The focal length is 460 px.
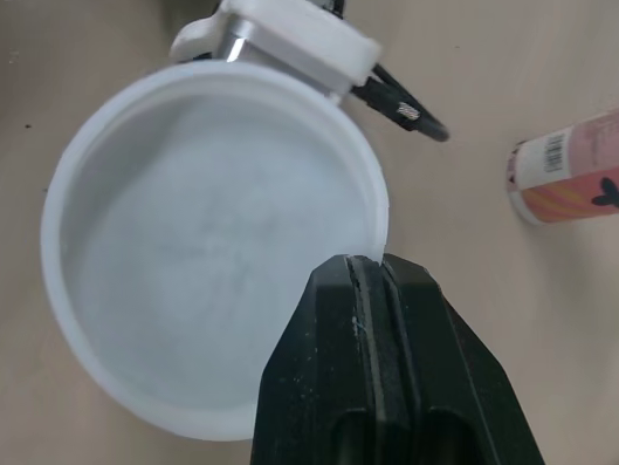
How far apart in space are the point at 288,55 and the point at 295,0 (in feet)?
0.049

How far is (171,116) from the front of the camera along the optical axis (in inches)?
3.87

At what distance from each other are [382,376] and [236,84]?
0.221 ft

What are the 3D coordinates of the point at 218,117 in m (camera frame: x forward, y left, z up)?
(0.102, 0.020, 0.025)

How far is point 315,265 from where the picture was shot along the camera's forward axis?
11.0cm

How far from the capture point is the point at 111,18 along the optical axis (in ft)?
0.734

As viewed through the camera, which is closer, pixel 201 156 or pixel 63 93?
pixel 201 156

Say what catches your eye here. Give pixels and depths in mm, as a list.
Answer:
- white lid (201, 250): 109 mm

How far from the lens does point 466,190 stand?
0.309m

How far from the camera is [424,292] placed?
0.073 meters

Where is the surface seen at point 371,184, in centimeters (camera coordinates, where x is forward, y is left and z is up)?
(10.7, -1.5, 1.1)

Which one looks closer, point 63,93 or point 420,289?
point 420,289

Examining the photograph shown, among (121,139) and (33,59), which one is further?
(33,59)

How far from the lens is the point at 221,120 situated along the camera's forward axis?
10.3cm

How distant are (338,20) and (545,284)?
0.279 meters

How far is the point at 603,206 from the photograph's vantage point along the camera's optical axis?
0.281m

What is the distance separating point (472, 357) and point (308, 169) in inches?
2.34

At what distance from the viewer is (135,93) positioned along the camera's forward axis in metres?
0.091
